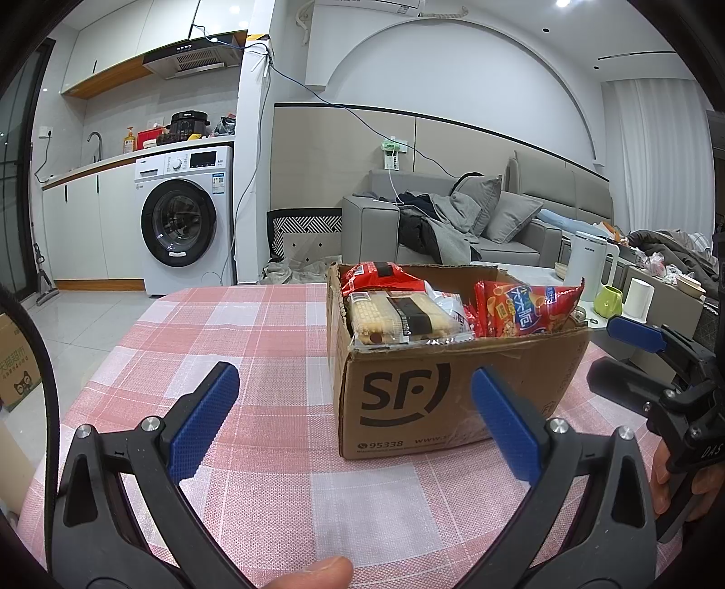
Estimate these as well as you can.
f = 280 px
<question>Taking depth into account, what's the distance between the surface at <462, 60> and the surface at <154, 206>? Tell me briefly.</question>
<answer>11.3ft</answer>
<question>Looking at this photo, what's the depth of the cardboard box at <453, 399>? Answer in a sentence.</question>
<answer>The camera is 0.7ft from the cardboard box at <453, 399>.</answer>
<question>Compute the depth of the surface at <374, 323> in camera coordinates. Answer in a sentence.</question>
<answer>Its depth is about 0.7ft.</answer>
<question>How distant is the surface at <330, 68> from the cardboard box at <453, 399>? Answer in a sentence.</question>
<answer>They're about 10.1ft apart.</answer>
<question>From the surface at <401, 237>, how far is the surface at <374, 323>? Tell me briefly.</question>
<answer>Just about 4.8ft.</answer>
<question>How far is the surface at <557, 103> located from the surface at <446, 340>? Tell me briefly.</question>
<answer>roughly 14.3ft</answer>
<question>what is distance of the surface at <401, 237> to the camera
Answer in a sentence.</question>
<answer>That's 5.3ft.</answer>
